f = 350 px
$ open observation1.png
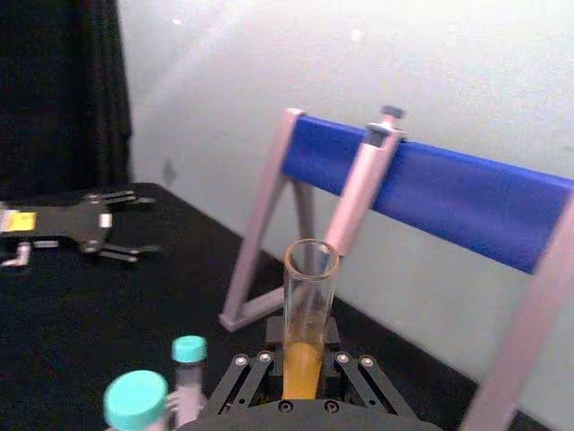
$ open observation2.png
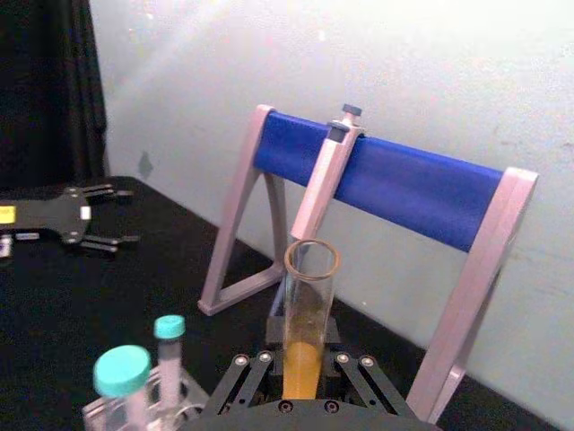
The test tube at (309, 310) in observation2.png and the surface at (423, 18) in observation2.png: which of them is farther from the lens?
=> The surface at (423, 18) in observation2.png
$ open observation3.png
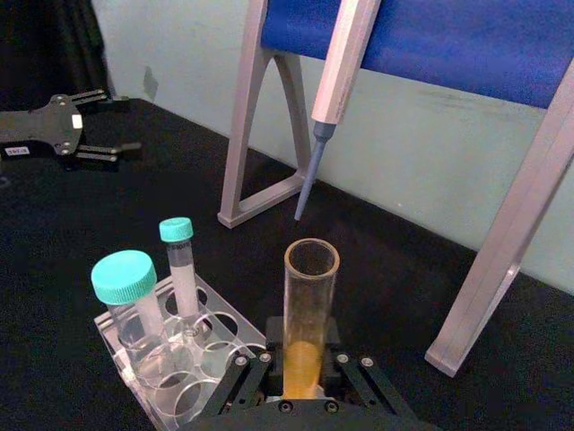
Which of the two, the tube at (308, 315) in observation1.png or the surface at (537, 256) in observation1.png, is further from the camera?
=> The surface at (537, 256) in observation1.png
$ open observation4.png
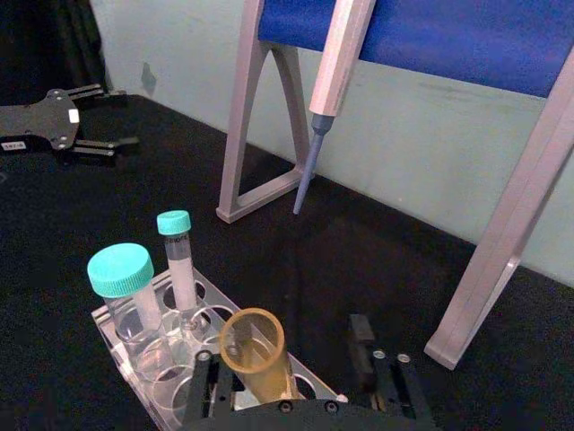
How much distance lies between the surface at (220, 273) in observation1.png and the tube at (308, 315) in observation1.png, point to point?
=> Around 45.7cm
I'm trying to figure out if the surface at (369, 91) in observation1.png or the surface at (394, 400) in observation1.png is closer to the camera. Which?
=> The surface at (394, 400) in observation1.png
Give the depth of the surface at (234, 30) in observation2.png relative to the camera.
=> Around 56.0cm
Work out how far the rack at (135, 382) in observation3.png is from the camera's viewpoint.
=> Around 25.5cm
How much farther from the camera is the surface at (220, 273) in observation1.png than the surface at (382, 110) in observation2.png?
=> 12.8cm
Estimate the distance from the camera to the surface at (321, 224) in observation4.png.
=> Around 43.5cm
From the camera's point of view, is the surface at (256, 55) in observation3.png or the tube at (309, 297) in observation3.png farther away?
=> The surface at (256, 55) in observation3.png
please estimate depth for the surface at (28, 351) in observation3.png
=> Around 29.6cm
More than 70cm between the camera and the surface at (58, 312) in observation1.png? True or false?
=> False
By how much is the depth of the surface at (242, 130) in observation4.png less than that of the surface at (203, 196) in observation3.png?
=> 10.9cm
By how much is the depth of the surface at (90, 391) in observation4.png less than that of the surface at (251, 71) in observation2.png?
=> 29.2cm
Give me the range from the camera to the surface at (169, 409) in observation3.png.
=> Around 21.7cm
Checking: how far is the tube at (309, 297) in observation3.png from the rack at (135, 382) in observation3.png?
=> Around 20.6cm
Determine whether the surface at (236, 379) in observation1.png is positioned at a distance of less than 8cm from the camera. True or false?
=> False
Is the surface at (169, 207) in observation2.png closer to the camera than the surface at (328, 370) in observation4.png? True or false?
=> False
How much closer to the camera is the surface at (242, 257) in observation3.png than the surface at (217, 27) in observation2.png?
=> 19.0cm
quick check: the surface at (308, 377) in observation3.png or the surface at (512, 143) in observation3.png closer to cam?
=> The surface at (308, 377) in observation3.png
